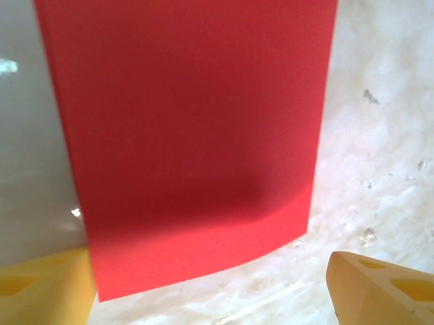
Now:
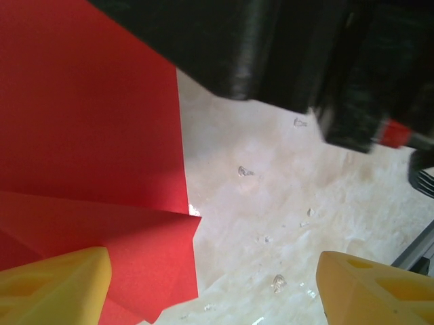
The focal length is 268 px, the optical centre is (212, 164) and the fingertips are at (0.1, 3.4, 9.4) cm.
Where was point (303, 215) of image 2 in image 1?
[413, 167]
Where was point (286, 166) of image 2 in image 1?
[414, 101]
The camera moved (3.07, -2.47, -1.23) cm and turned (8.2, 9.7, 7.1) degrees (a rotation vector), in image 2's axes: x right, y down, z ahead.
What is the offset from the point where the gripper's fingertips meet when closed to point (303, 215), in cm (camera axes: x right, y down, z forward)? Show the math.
Same point in image 1: (413, 167)
Lens distortion: small
Without the rotation = (413, 167) rotated by (-8.2, -9.7, -7.1) degrees = (352, 183)
Parallax in x = 352 - 303 = 49 px
Pixels from centre = 352 - 212 = 140 px
Depth = (focal length * move right - pixels from centre * move ahead) / parallax = (268 * 3.07 - 140 * (-1.23)) / 49 = (822.76 - (-172.2)) / 49 = 994.96 / 49 = 20.3 cm
Right of the camera = (x - centre x) * depth / focal length = (303 - 212) * 20.3 / 268 = 6.9 cm
Down from the camera = (y - centre y) * depth / focal length = (215 - 164) * 20.3 / 268 = 3.9 cm
From the fingertips = (right, down, depth) - fingertips = (6.9, 3.9, 20.3) - (0.1, 3.4, 9.4) = (6.8, 0.5, 10.9) cm
Would the fingertips close on that exact spot? no
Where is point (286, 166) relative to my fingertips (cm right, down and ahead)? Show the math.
Same point in image 1: (414, 101)
Lens distortion: small
Without the rotation = (414, 101) rotated by (-8.2, -9.7, -7.1) degrees = (341, 126)
Parallax in x = 341 - 286 = 55 px
Pixels from centre = 341 - 212 = 129 px
Depth = (focal length * move right - pixels from centre * move ahead) / parallax = (268 * 3.07 - 129 * (-1.23)) / 55 = (822.76 - (-158.67)) / 55 = 981.43 / 55 = 17.8 cm
Right of the camera = (x - centre x) * depth / focal length = (286 - 212) * 17.8 / 268 = 4.9 cm
Down from the camera = (y - centre y) * depth / focal length = (166 - 164) * 17.8 / 268 = 0.1 cm
From the fingertips = (right, down, depth) - fingertips = (4.9, 0.1, 17.8) - (0.1, 3.4, 9.4) = (4.8, -3.3, 8.4) cm
Would the fingertips close on that exact spot? no
